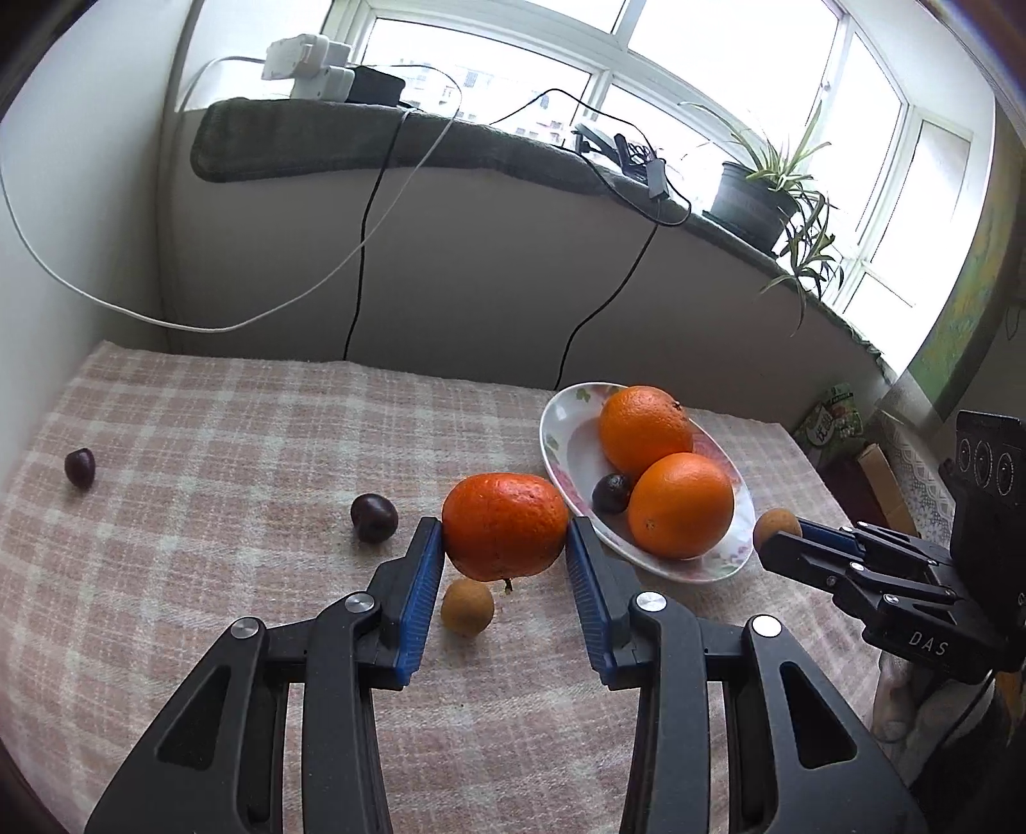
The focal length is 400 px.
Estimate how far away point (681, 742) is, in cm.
4.0
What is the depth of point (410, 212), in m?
0.321
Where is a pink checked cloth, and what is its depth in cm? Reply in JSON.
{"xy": [192, 577], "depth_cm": 13.4}
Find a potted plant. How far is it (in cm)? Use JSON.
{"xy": [757, 192], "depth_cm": 41.8}
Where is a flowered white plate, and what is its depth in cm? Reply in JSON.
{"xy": [558, 437], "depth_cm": 25.9}
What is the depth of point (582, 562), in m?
0.097
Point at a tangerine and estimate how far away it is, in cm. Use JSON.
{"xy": [506, 525], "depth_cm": 10.8}
